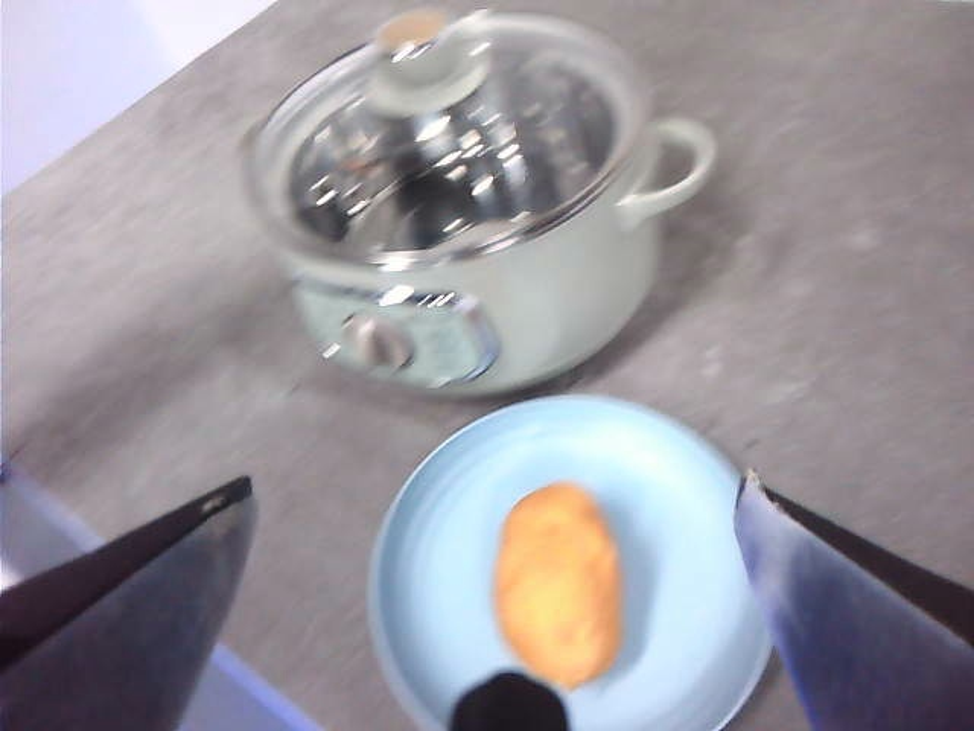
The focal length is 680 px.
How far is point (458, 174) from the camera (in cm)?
50.9
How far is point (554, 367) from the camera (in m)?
0.413
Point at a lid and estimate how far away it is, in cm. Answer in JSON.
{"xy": [448, 140], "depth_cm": 49.5}
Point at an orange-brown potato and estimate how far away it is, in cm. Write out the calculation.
Position in the image: (556, 577)
Edges: (558, 483), (558, 683)
Apparent size = 683 - 483 = 200 px
Physical size: about 8.9 cm
Distance = focal length * physical size / apparent size = 680 * 8.9 / 200 = 30.3 cm
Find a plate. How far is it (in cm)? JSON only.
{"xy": [694, 651], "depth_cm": 32.9}
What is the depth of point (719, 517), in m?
0.361
